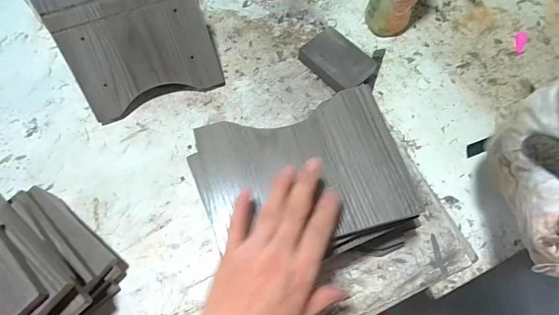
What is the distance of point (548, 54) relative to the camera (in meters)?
0.554

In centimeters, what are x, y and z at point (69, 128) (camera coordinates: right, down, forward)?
(-31.7, -4.4, 47.6)

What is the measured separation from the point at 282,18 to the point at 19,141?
455 millimetres

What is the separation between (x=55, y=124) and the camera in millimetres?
480

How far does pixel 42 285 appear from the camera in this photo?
0.282m

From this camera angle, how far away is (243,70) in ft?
1.697

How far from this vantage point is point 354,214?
0.983 ft

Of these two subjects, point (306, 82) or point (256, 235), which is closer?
point (256, 235)

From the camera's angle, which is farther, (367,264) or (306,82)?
(306,82)

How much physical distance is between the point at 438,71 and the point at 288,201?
16.29 inches

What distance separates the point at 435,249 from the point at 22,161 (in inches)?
22.88

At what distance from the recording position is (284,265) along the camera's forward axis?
24.0 cm

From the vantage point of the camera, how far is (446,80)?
0.530m

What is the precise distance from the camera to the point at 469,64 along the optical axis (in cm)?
54.2

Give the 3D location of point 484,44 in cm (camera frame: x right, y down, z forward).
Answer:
(34.5, -19.1, 56.2)

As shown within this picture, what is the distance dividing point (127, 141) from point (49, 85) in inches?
6.92

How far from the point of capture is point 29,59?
52.3 cm

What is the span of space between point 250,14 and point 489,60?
0.406 metres

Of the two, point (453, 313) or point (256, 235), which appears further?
point (453, 313)

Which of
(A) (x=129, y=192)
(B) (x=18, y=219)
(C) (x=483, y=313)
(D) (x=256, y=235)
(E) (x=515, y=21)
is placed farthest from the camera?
(C) (x=483, y=313)

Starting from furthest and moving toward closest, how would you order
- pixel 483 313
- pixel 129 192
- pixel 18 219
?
pixel 483 313 > pixel 129 192 > pixel 18 219

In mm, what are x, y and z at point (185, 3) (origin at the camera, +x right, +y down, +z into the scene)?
(-131, -212, 446)

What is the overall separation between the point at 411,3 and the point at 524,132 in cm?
31.0
